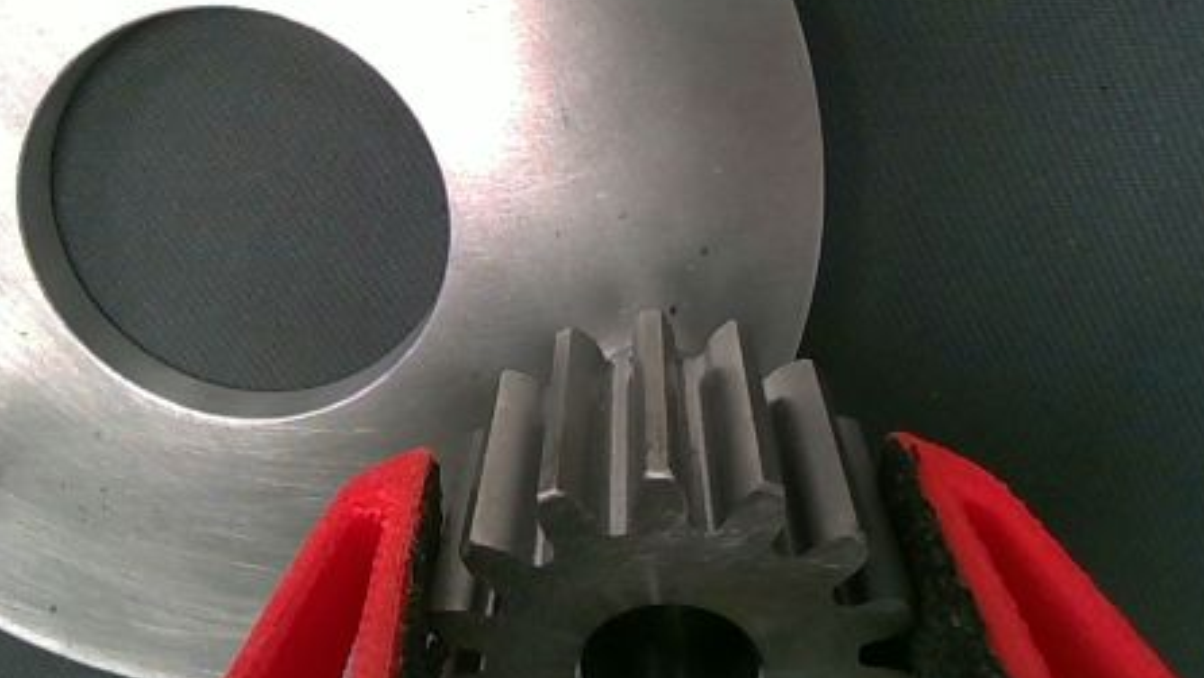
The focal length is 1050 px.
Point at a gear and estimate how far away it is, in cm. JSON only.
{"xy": [670, 565], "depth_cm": 7.9}
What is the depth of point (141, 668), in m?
0.144
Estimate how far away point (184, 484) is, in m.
0.135
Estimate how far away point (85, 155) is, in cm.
12.7
